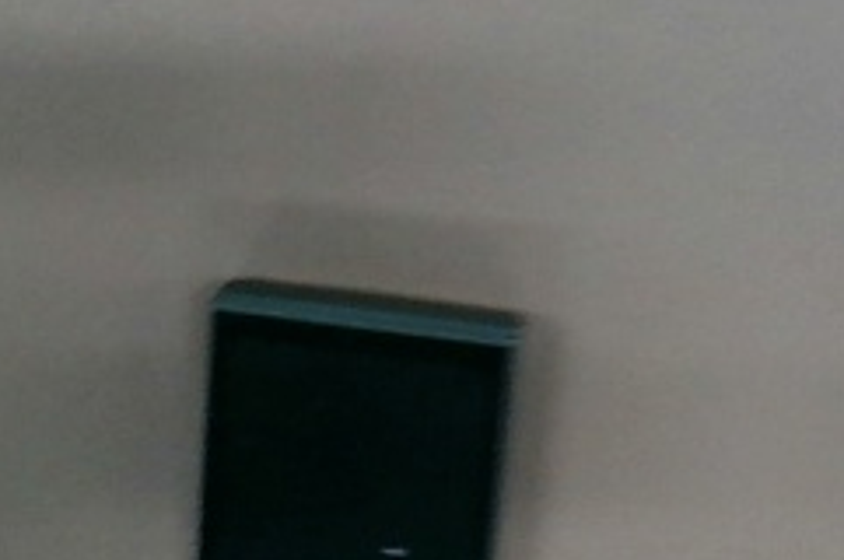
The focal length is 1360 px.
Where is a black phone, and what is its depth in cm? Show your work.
Position in the image: (358, 411)
Edge pixels: (204, 453), (500, 488)
Apparent size = sqrt((500 - 204)^2 + (488 - 453)^2) = 298 px
Real size ≈ 6.9 cm
Depth = focal length * real size / apparent size = 1360 * 6.9 / 298 = 31.5 cm
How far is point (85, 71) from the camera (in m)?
0.322
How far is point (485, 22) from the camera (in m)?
0.314
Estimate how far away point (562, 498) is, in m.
0.327
